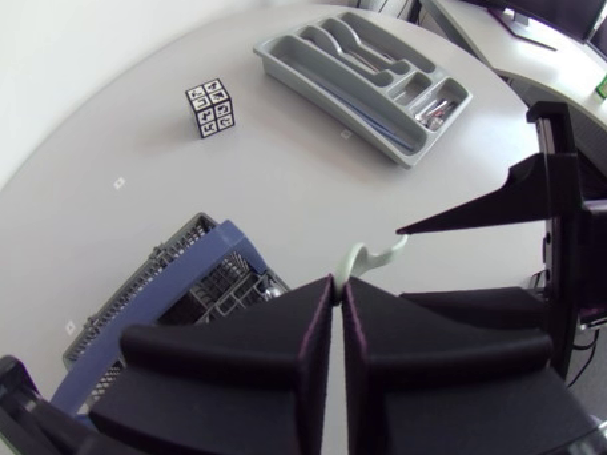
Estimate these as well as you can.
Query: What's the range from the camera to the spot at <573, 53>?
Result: 856 millimetres from the camera.
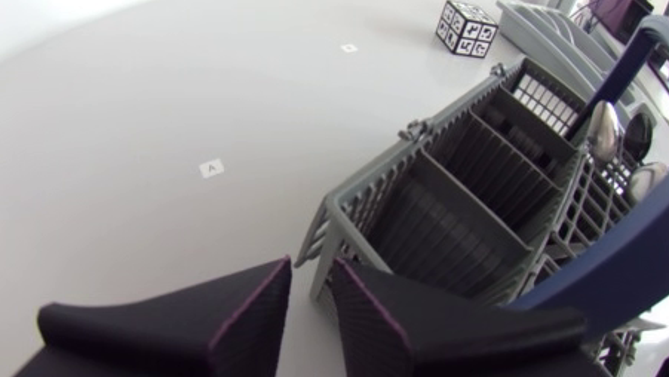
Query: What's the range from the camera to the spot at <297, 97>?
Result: 321 millimetres from the camera.
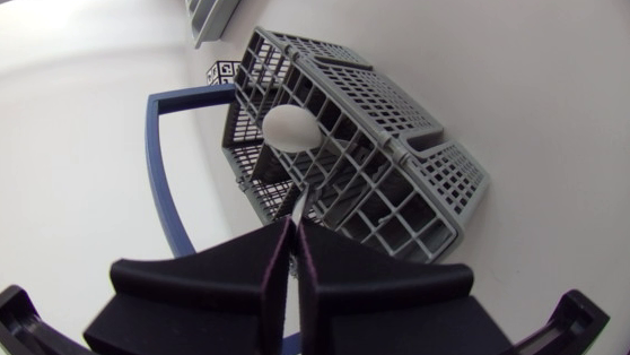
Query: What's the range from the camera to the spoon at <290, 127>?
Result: 141 millimetres from the camera.
